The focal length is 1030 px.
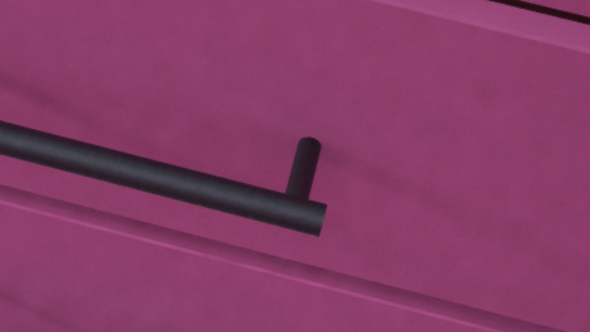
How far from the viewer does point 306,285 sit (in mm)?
411

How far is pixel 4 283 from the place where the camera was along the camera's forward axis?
0.457 metres

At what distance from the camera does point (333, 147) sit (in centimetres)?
34.8

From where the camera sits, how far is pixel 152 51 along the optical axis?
33.1 cm

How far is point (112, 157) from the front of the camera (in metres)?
0.325
